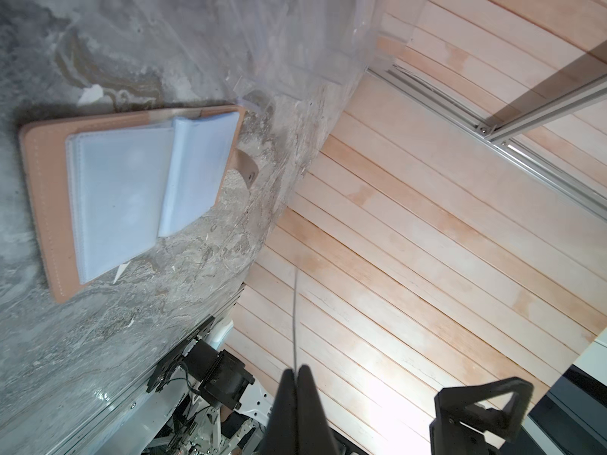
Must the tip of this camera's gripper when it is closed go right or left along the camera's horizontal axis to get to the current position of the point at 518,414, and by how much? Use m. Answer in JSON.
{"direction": "right", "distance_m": 0.180}

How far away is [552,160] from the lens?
0.67 metres

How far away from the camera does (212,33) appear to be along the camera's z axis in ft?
0.51

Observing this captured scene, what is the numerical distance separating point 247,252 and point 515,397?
1.556ft

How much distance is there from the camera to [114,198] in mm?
141

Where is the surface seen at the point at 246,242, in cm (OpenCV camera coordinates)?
(-11.7, 3.0, 51.3)

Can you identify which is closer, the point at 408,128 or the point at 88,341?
the point at 88,341

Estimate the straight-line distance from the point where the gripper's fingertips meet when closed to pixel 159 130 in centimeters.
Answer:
14.0

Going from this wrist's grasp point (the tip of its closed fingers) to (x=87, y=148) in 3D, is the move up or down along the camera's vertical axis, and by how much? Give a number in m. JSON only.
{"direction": "up", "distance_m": 0.086}

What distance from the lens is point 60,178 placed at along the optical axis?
0.364 feet

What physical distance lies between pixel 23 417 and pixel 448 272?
2.825ft

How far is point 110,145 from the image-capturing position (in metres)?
0.12

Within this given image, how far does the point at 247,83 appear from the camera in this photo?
0.710ft

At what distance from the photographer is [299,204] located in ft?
2.59

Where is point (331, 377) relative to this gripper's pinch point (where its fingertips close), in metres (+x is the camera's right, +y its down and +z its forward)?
(0.094, 0.414, 0.741)

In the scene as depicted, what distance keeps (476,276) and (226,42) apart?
2.770 ft

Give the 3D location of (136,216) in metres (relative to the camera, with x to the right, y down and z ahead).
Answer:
(-0.109, -0.007, 0.163)

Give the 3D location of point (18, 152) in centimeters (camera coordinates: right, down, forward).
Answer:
(-11.3, -2.8, 9.8)

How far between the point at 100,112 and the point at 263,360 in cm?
88.0

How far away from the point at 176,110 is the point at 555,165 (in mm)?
891

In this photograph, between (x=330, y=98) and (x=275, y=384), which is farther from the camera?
(x=275, y=384)

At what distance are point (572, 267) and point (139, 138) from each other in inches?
40.36

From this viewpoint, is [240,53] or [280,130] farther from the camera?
[280,130]

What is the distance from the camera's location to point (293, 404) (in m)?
0.07

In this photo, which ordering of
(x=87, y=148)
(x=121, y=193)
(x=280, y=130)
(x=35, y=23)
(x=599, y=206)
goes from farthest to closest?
(x=599, y=206), (x=280, y=130), (x=121, y=193), (x=87, y=148), (x=35, y=23)

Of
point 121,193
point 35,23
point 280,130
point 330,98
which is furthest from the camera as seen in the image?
point 330,98

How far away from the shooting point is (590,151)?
578 millimetres
